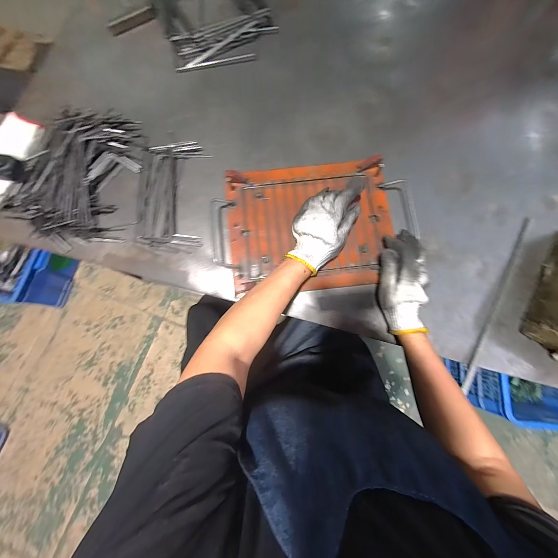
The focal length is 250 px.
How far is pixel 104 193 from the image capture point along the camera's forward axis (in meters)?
0.49

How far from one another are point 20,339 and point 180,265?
1236 millimetres

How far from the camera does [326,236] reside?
39.7cm

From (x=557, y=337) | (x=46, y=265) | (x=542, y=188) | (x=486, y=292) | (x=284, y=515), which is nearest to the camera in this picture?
(x=284, y=515)

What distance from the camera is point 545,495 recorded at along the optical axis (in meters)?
0.96

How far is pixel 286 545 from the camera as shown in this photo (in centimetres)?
14.8

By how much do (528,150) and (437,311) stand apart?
0.40 m

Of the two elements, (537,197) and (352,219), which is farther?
(537,197)

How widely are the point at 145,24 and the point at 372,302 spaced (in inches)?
32.17

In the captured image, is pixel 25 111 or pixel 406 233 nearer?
pixel 406 233

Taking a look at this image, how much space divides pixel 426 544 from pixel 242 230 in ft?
1.45

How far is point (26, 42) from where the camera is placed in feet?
4.30

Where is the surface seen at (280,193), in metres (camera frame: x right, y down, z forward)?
(0.004, -0.167, 0.484)

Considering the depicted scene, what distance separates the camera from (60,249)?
48.0 centimetres

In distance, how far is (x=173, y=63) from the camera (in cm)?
56.6

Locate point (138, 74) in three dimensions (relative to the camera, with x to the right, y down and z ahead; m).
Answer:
(-0.318, -0.461, 0.563)

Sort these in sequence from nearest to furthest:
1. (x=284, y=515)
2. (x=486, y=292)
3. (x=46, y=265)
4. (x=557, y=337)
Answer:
(x=284, y=515)
(x=557, y=337)
(x=486, y=292)
(x=46, y=265)

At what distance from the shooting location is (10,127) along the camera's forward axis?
489 millimetres

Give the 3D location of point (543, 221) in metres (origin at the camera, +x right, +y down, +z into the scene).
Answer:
(0.501, -0.109, 0.473)

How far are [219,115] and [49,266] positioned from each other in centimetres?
101.2

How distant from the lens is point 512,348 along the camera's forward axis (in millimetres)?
433

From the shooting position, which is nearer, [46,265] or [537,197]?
[537,197]

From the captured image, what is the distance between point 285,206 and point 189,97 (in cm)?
34.3
